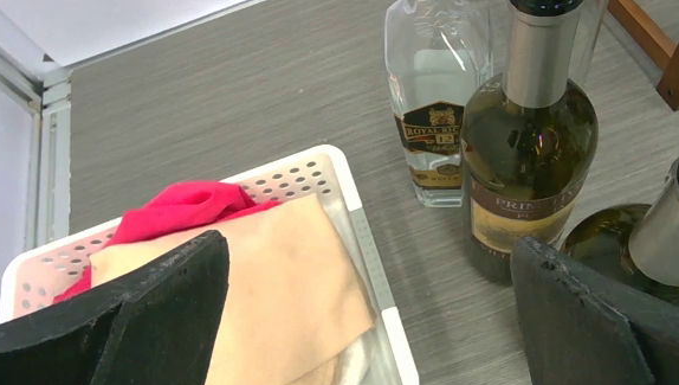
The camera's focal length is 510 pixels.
Say which is more distant from the camera: the spot at (658, 360) or the spot at (328, 117). spot at (328, 117)
The spot at (213, 267) or the spot at (272, 366), farther from camera? spot at (272, 366)
Camera-to-spot at (562, 299) range, in metres? 0.10
How far from the camera would you say the spot at (65, 294) is, in metres? 0.46
What is the distance between the camera and the spot at (83, 15), in metres? 0.63
Let me check the distance from the spot at (658, 360) to the spot at (272, 366). [metres] 0.31
